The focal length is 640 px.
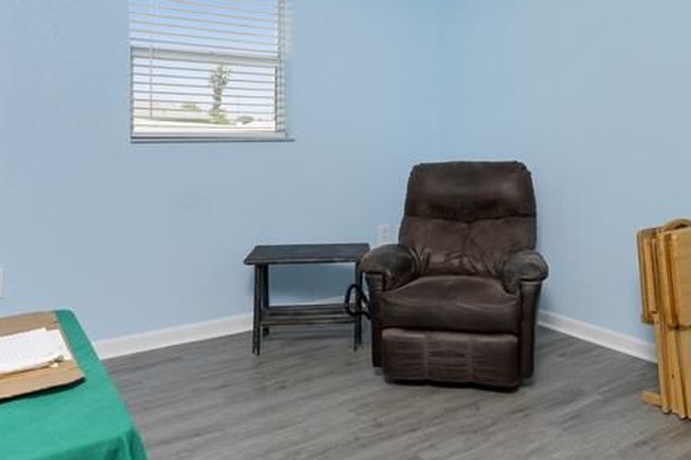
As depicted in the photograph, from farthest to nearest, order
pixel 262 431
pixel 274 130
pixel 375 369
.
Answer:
pixel 274 130 → pixel 375 369 → pixel 262 431

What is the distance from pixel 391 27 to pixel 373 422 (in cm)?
264

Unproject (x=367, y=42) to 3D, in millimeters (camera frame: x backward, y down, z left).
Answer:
(-4150, -1271, -159)

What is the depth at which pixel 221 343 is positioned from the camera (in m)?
3.77

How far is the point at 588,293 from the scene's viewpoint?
11.8ft

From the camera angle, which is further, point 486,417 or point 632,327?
point 632,327

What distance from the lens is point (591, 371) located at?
10.3ft

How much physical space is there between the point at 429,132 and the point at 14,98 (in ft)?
8.40

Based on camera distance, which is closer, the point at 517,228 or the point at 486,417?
the point at 486,417

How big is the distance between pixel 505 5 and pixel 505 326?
2147 millimetres

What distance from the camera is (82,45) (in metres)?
3.33

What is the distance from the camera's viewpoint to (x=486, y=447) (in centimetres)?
251

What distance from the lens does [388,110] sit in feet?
14.1

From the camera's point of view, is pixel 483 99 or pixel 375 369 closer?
pixel 375 369

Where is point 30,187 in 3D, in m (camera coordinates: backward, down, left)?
(-3.30, -0.24, 1.51)

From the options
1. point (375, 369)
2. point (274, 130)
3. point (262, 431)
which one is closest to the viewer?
point (262, 431)

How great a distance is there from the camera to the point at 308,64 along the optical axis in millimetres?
3955

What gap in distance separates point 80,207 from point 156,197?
37cm

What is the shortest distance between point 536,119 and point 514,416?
184 centimetres

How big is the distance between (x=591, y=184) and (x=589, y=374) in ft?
3.45

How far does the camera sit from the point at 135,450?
115 cm

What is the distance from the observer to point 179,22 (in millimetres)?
3597

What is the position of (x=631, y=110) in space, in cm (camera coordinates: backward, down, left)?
(-318, -64, -153)
